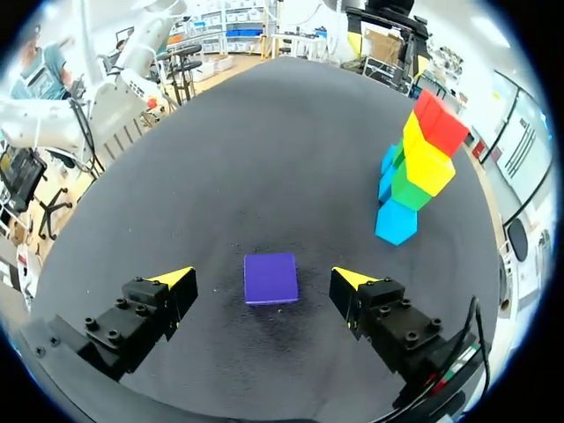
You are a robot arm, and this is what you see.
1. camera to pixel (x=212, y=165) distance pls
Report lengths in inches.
7.4
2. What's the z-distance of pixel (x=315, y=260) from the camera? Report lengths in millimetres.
137
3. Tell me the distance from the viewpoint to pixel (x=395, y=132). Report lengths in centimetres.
25.7
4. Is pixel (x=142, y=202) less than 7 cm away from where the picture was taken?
Nope.
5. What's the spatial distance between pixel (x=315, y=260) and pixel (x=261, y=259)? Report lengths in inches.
2.0
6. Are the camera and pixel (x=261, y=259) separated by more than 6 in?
Nope.
